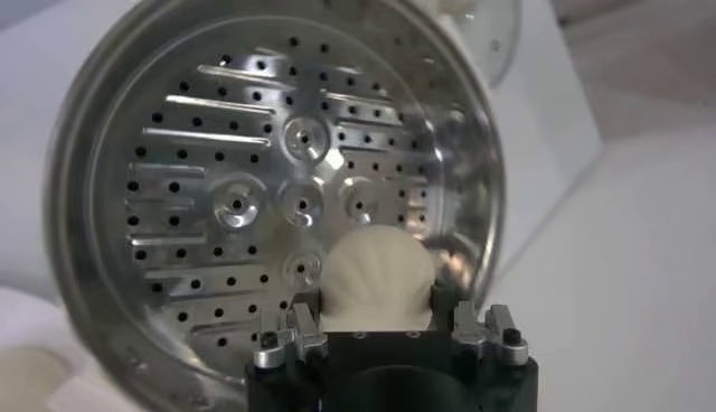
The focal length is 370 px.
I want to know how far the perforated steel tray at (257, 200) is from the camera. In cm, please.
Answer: Around 27.7 cm.
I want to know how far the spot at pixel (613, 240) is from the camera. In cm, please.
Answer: Around 54.9 cm.
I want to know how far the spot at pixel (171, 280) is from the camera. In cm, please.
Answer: Around 25.8 cm.
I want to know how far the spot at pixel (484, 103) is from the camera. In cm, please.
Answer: Around 28.1 cm.
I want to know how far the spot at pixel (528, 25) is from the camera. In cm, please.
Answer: Around 59.5 cm.
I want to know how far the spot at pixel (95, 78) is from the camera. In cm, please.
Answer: Around 17.4 cm.
